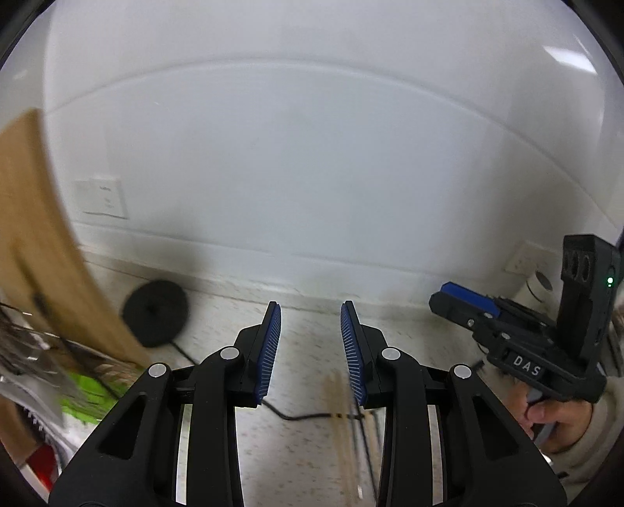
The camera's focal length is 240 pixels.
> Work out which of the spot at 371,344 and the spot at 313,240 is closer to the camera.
spot at 371,344
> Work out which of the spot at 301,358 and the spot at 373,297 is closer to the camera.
spot at 301,358
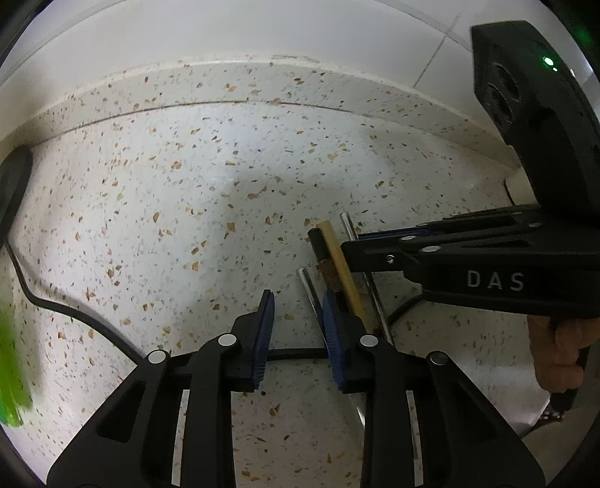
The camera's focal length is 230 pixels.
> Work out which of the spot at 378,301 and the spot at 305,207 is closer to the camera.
spot at 378,301
